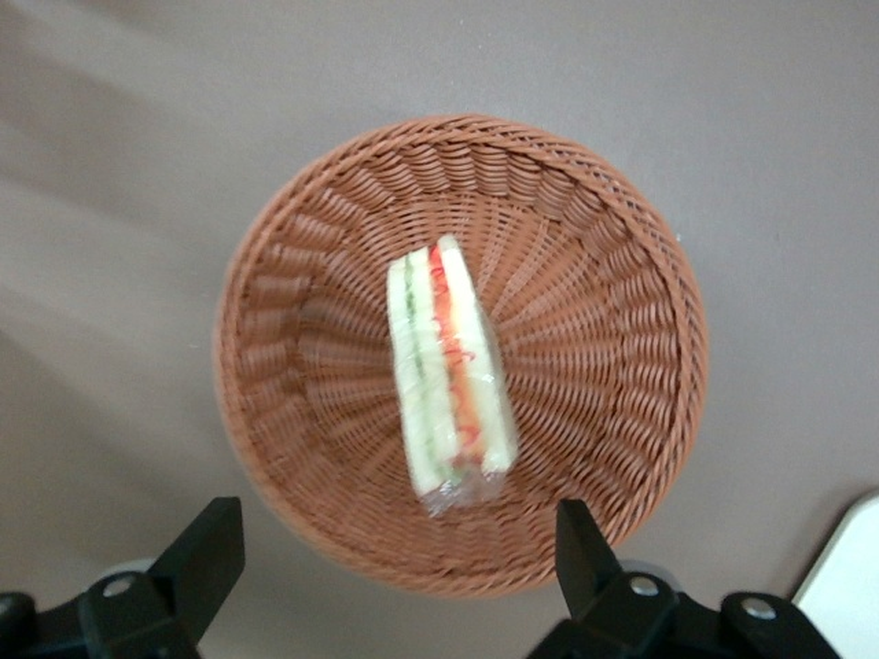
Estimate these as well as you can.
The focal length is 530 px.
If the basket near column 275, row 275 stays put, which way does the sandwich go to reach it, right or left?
Left
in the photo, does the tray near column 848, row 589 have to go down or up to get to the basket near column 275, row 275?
Up
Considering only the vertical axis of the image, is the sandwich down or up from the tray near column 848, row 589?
Up
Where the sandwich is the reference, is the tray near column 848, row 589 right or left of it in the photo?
Right
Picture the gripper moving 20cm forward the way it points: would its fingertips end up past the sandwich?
Yes
